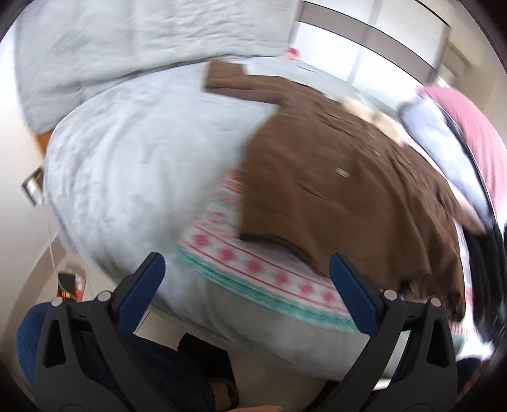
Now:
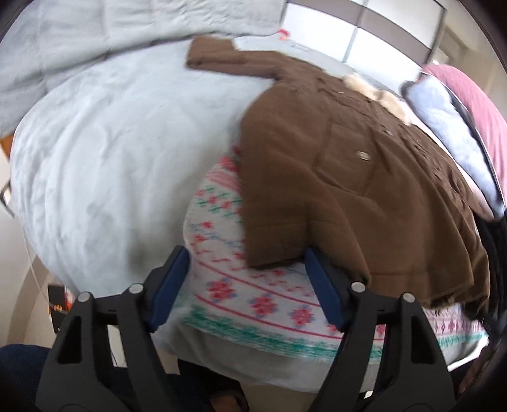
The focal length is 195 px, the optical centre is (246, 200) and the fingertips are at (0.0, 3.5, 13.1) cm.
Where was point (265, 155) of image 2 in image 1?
[260, 172]
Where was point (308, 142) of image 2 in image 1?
[296, 161]
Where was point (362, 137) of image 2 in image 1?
[344, 157]
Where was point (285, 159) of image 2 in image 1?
[274, 175]
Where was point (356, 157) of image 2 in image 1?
[334, 173]
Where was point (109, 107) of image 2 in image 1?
[141, 122]
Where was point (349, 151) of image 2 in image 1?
[330, 168]
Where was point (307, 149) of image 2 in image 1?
[293, 167]
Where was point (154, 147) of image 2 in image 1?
[181, 158]
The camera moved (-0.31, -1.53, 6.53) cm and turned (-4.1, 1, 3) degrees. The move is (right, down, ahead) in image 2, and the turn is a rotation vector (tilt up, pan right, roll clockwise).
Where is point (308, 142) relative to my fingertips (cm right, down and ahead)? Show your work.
Match in image 1: (296, 161)
Lens distortion: too large to triangulate
Depth ~ 17.5 cm
Right of the camera ~ 6.0 cm
Down from the camera ~ -5.6 cm
From the fingertips = (right, down, depth) - fingertips = (6.0, -5.6, 17.5) - (0.0, 3.5, 13.1) = (6.0, -9.1, 4.4) cm
Would the fingertips close on that exact spot? no
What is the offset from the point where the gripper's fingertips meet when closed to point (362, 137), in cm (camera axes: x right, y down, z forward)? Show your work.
Match in image 1: (344, 157)
Lens distortion: too large to triangulate
Depth ~ 21.4 cm
Right of the camera ~ 15.2 cm
Down from the camera ~ -8.4 cm
From the fingertips = (right, down, depth) - fingertips = (15.2, -8.4, 21.4) - (0.0, 3.5, 13.1) = (15.2, -11.9, 8.3) cm
Would the fingertips close on that exact spot? no
